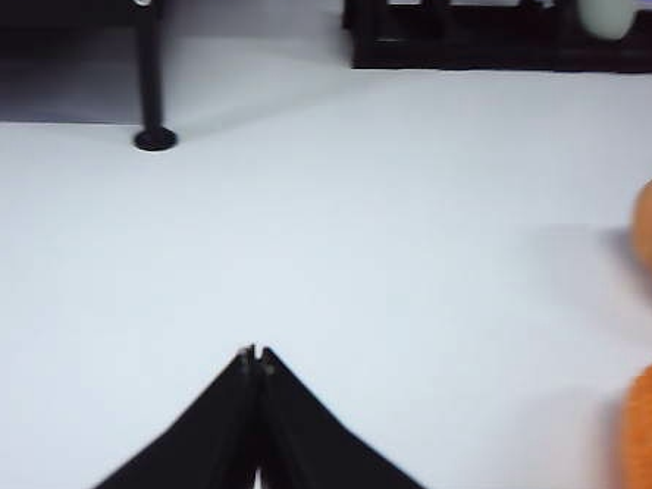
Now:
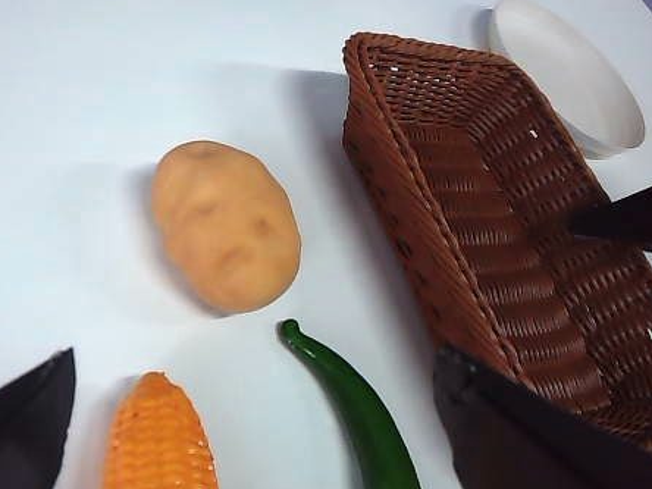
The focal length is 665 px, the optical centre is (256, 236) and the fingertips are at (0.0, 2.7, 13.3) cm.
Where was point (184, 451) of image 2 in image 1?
out of view
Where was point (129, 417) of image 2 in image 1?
[648, 376]
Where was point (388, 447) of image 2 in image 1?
out of view
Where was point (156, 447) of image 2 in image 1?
out of view
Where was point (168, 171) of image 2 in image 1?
[649, 195]
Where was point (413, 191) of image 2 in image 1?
out of view
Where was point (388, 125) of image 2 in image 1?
out of view
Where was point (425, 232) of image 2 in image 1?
out of view
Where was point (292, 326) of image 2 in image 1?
out of view
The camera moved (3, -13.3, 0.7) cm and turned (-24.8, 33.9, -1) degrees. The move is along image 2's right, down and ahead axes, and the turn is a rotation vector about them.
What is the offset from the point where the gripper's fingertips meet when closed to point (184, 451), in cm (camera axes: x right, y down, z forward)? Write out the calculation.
Match in image 1: out of view, so can't triangulate
Estimated depth ~ 25.0 cm
Right of the camera = (x - centre x) * depth / focal length = (184 - 256) * 25.0 / 665 = -2.7 cm
Down from the camera = (y - centre y) * depth / focal length = (451 - 236) * 25.0 / 665 = 8.1 cm
Offset = (right, down, depth) - fingertips = (-2.7, 8.1, 25.0) - (0.0, 2.7, 13.3) = (-2.7, 5.4, 11.7) cm
Between the fingers? no
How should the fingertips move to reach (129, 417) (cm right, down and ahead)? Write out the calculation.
Match in image 1: (648, 376)
Lens distortion: small
Without the rotation = (648, 376) rotated by (24.8, -33.9, 1) degrees = (213, 79)
Parallax in y = 79 - 417 = -338 px
Pixels from centre = 79 - 236 = -157 px
Depth = (focal length * move down - pixels from centre * move ahead) / parallax = (665 * (-13.3) - (-157) * 0.7) / (-338) = (-8844.5 - (-109.9)) / (-338) = -8734.6 / (-338) = 25.8 cm
Right of the camera = (x - centre x) * depth / focal length = (129 - 256) * 25.8 / 665 = -4.9 cm
Down from the camera = (y - centre y) * depth / focal length = (417 - 236) * 25.8 / 665 = 7.0 cm
Offset = (right, down, depth) - fingertips = (-4.9, 7.0, 25.8) - (0.0, 2.7, 13.3) = (-4.9, 4.3, 12.5) cm
Between the fingers? no
